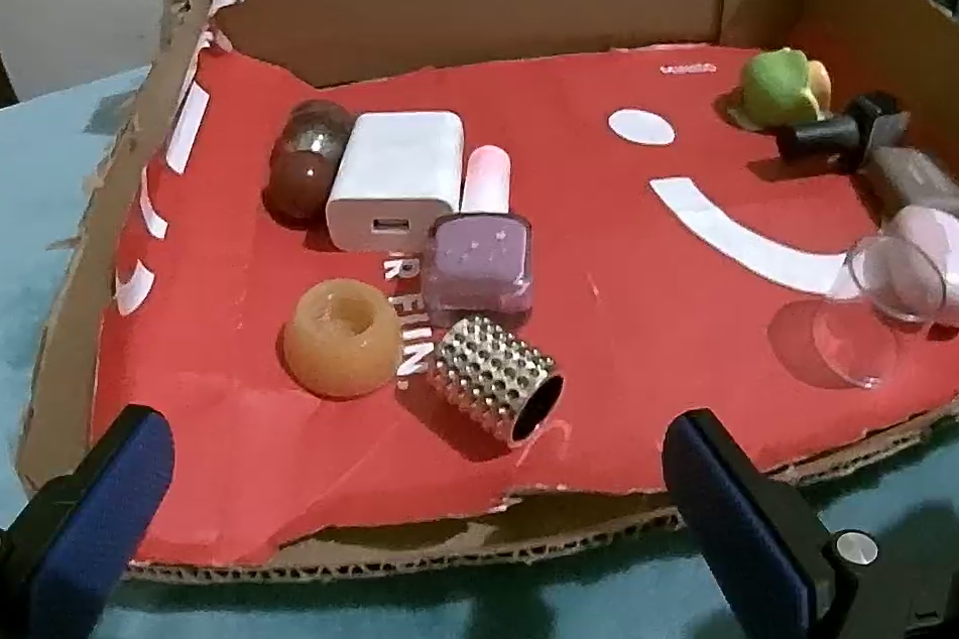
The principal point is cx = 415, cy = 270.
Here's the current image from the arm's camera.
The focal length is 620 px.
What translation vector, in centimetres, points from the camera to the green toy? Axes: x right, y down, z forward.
(17.4, -7.4, 25.3)
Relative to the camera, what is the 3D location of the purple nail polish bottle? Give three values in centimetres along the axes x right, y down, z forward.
(2.1, 0.5, 19.2)
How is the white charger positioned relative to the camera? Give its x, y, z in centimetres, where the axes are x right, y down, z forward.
(-0.6, -2.1, 21.6)
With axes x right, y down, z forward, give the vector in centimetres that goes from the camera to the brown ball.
(-4.2, -2.2, 22.7)
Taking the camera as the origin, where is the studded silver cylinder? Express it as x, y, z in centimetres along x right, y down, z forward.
(2.1, 3.6, 15.6)
